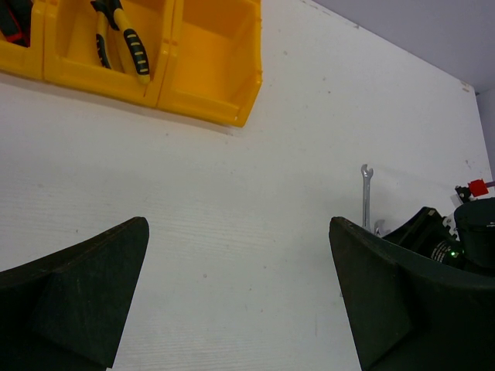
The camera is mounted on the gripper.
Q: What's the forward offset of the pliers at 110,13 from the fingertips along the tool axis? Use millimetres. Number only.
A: 290
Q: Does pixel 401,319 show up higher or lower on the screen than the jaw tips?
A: lower
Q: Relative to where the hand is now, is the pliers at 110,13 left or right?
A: left
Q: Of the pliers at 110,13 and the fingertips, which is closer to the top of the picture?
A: the pliers at 110,13
